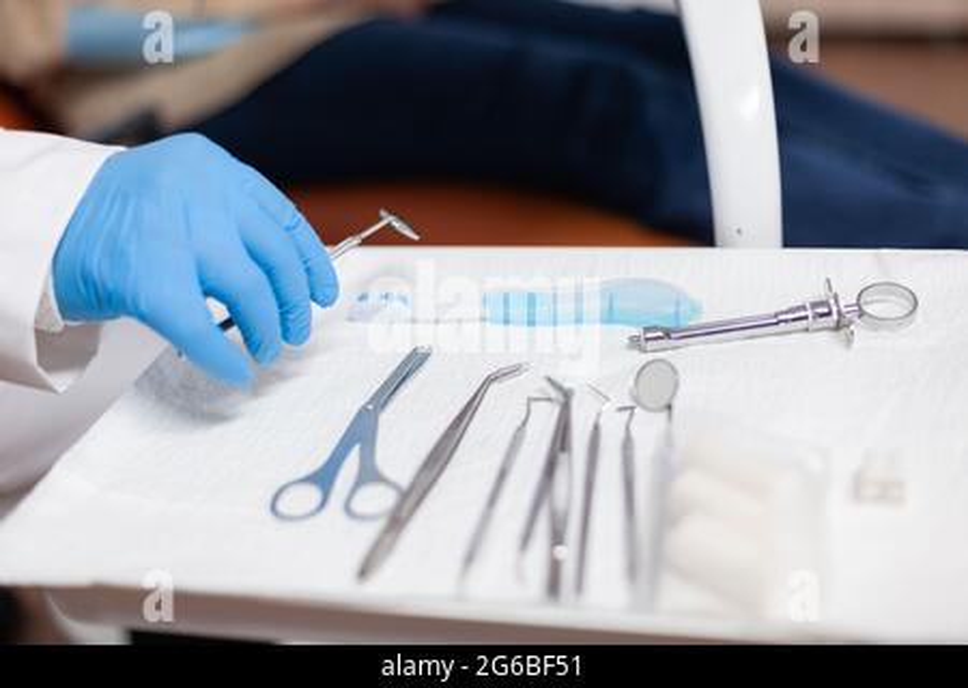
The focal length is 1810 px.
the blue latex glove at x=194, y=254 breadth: 9.1 centimeters
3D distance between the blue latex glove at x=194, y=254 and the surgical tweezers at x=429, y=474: 16.3 centimeters
